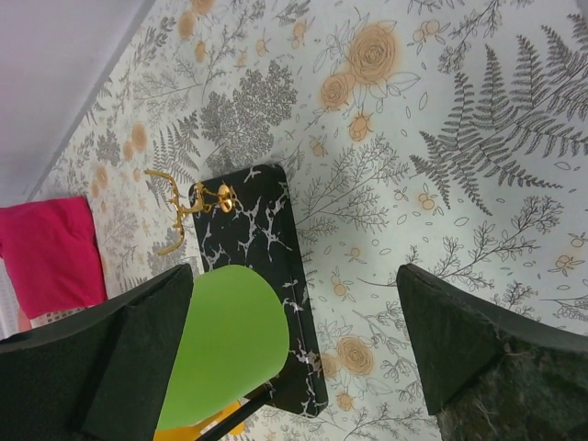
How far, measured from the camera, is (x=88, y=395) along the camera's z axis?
7.6 cm

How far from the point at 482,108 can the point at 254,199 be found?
214 mm

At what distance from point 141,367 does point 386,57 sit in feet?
0.87

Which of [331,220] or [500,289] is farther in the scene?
[331,220]

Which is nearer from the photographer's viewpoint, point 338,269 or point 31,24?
point 338,269

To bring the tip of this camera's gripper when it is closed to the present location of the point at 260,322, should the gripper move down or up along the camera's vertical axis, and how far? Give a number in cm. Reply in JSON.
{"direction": "down", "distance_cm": 3.8}

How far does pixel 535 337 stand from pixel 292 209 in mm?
293

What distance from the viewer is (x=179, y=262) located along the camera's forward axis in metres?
0.50

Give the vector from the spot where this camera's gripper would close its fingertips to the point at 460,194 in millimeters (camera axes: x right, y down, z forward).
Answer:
(119, -40, 109)

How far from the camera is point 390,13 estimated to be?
266 mm

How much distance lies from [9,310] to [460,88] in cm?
100.9

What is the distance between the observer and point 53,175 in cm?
74.3

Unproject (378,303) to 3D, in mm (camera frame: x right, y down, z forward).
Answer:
(71, 70, 316)

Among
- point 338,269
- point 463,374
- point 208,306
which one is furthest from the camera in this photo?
point 338,269

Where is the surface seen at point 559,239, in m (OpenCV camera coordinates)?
(0.167, 0.009, 0.226)

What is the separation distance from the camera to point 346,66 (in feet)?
0.97

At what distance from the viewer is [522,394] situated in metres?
0.07

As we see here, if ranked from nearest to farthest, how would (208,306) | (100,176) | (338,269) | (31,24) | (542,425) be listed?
1. (542,425)
2. (208,306)
3. (338,269)
4. (31,24)
5. (100,176)

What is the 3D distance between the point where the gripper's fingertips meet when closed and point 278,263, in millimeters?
208

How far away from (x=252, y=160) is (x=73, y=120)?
468 mm

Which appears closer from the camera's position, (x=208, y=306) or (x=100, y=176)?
(x=208, y=306)

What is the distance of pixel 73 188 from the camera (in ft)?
2.25

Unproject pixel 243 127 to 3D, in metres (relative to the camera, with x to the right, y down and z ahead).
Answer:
(-0.056, -0.103, 0.379)

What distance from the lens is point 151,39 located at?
0.45 m

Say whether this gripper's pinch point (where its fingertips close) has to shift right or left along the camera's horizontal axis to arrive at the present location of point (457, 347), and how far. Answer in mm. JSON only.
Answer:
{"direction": "right", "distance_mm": 43}

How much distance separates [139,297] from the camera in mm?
103

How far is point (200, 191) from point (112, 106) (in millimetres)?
300
